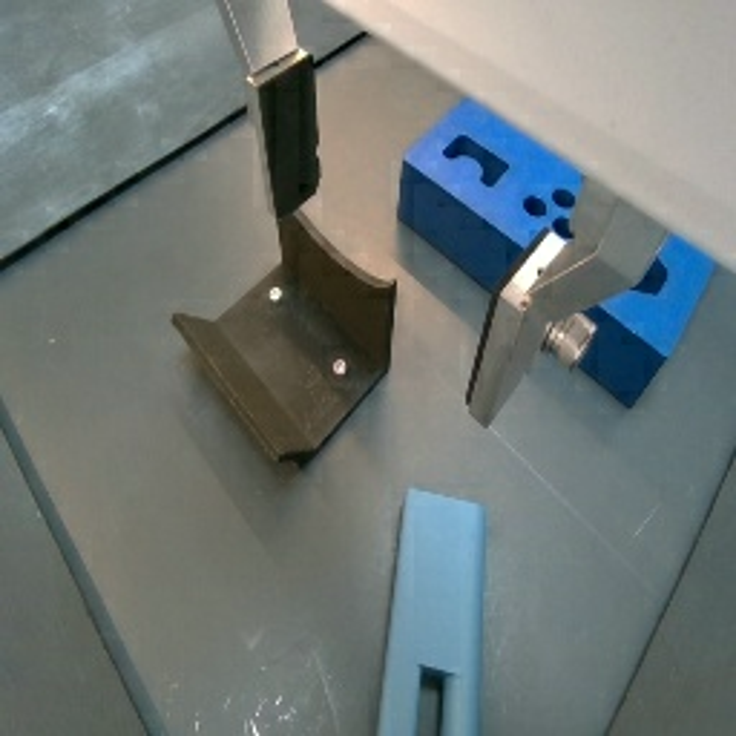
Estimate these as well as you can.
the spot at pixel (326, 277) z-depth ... 33.5cm
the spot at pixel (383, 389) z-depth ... 33.6cm
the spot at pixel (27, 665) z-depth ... 22.4cm
